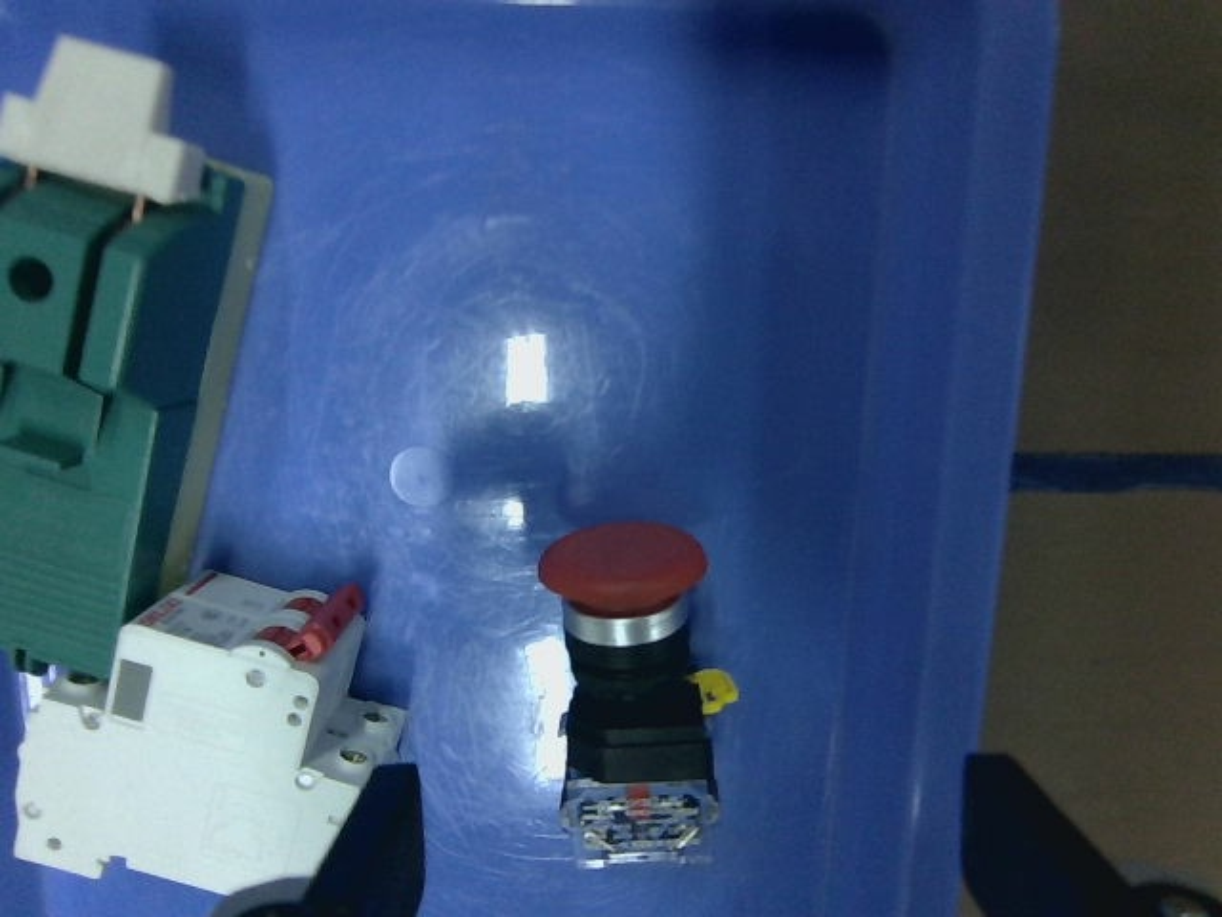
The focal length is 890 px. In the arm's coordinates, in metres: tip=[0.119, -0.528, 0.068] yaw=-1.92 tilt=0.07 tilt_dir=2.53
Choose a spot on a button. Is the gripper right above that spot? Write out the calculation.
Button: pixel (627, 688)
Where the gripper would land: (675, 678)
Offset right in the picture ≈ -0.011 m
Offset up in the picture ≈ -0.001 m
Picture right, in the arm's axes = (cos(yaw), sin(yaw)) = (cos(-1.92), sin(-1.92)) = (-0.342, -0.940)
Picture up, in the arm's axes = (-sin(yaw), cos(yaw)) = (0.940, -0.342)
Move = offset right · picture right + offset up · picture up = -0.011 · (-0.342, -0.940) + (-0.001) · (0.940, -0.342) = (0.003, 0.011) m
Target = tip + move = (0.119, -0.528) + (0.003, 0.011) = (0.122, -0.517) m
Length of the move = √(0.003² + 0.011²) = 0.011 m
Lined up (within 0.02 m)? 0.011 < 0.02, so yes
